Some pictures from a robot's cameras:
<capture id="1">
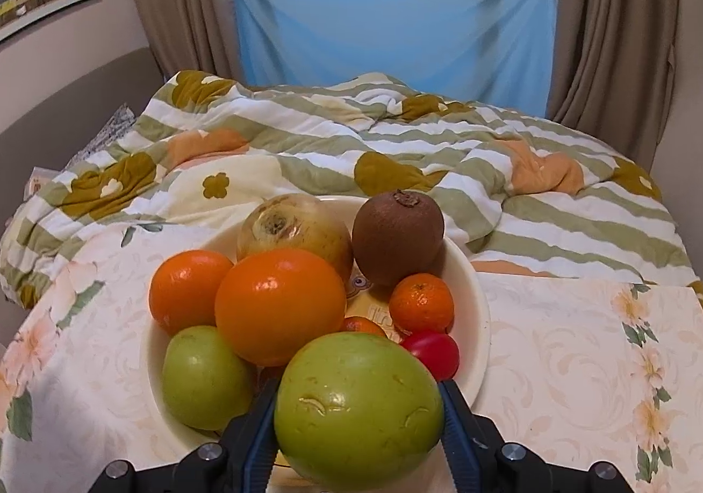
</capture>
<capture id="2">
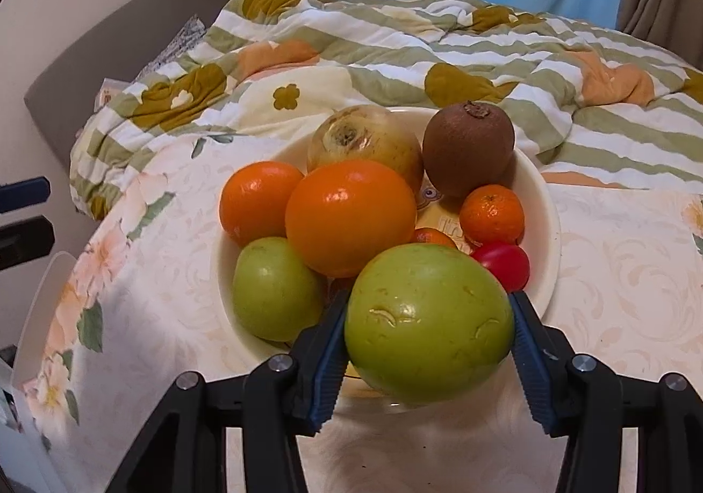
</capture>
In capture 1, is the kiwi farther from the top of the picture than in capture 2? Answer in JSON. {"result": "yes"}
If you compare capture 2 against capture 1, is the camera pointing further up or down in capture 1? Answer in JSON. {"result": "up"}
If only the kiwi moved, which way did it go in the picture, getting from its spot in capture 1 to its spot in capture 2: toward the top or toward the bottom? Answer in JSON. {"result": "toward the top"}
